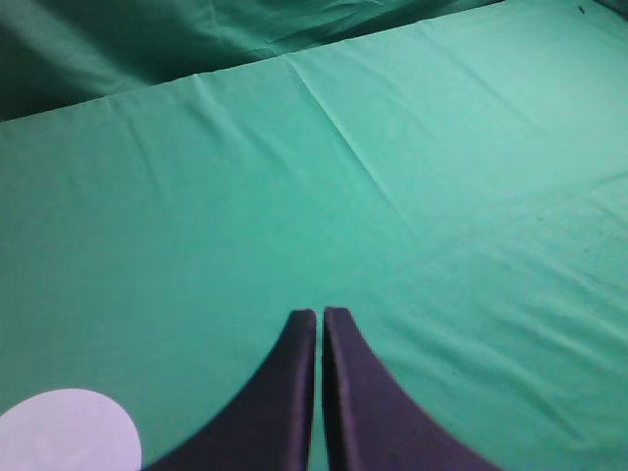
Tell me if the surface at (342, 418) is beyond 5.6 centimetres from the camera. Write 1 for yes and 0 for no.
1

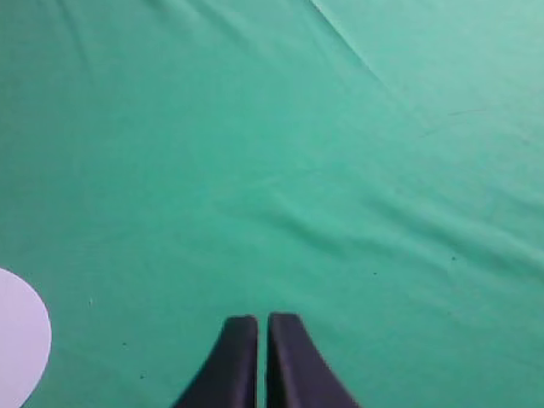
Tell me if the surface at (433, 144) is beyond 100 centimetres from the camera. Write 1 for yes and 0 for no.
0

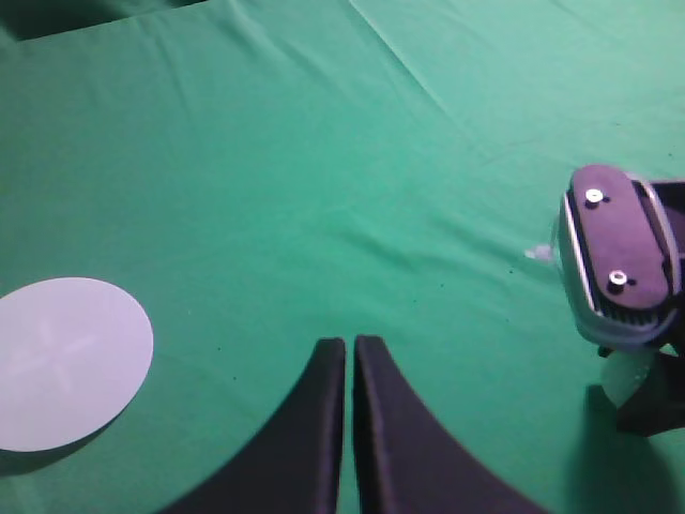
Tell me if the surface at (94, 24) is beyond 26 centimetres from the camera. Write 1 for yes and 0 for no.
1

